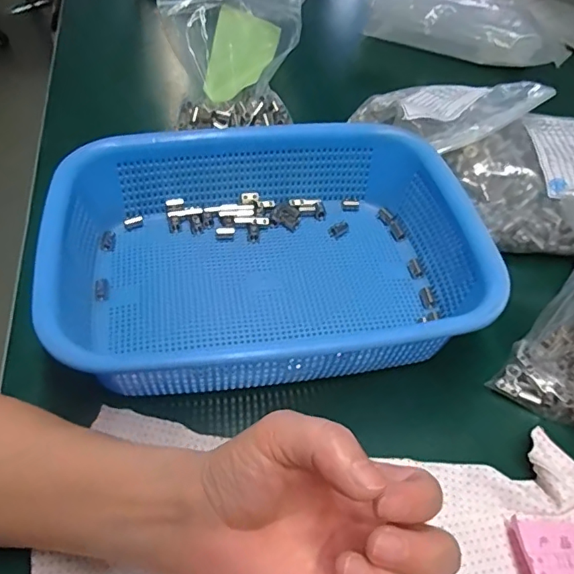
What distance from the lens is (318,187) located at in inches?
17.57

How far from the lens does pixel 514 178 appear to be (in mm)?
446

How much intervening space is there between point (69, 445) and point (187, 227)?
0.695 ft

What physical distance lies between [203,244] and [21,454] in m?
0.209

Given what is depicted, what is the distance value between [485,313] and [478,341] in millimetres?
78

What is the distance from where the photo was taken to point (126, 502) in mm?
223

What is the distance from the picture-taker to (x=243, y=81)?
510 mm

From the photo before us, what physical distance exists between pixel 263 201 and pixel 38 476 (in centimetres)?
27.3

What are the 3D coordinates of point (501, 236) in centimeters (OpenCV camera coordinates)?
(17.3, -4.1, 42.2)

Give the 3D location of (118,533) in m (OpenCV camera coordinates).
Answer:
(-0.073, 0.107, 0.219)

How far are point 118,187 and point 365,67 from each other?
1.591 feet

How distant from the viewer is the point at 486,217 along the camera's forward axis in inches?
16.77

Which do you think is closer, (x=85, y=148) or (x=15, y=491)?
(x=15, y=491)

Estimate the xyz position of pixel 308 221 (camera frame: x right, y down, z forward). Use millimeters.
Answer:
(18, -55, 432)

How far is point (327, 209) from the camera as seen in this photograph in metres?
0.444

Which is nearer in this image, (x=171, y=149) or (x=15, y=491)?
(x=15, y=491)

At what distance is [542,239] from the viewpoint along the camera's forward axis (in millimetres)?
424

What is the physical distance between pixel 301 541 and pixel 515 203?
34.0cm

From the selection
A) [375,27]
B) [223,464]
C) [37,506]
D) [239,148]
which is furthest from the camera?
[375,27]

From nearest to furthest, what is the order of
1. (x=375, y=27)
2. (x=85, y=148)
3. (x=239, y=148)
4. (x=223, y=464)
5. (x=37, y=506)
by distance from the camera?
(x=223, y=464) < (x=37, y=506) < (x=85, y=148) < (x=239, y=148) < (x=375, y=27)

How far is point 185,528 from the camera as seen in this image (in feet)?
0.677

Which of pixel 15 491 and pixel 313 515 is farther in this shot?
pixel 15 491

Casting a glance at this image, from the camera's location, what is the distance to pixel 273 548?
0.681ft
